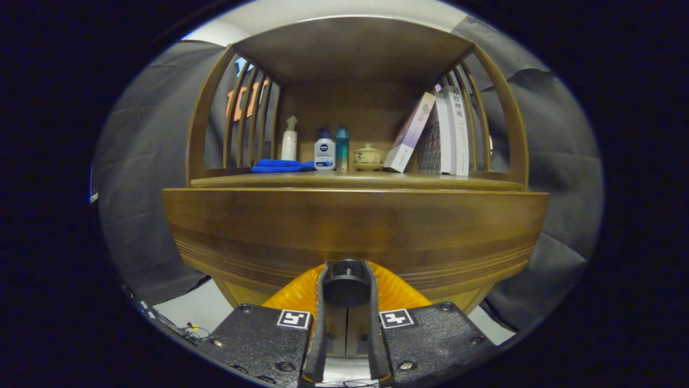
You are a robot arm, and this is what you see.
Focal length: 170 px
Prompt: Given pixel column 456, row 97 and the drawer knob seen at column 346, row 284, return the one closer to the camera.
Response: drawer knob seen at column 346, row 284

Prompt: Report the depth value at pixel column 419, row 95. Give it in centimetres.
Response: 45.2

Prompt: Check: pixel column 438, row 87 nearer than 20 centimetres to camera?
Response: No.

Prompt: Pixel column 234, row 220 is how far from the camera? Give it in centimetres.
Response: 15.3

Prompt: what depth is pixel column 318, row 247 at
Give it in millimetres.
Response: 147

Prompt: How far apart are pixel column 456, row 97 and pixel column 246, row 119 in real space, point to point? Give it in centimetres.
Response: 53.5

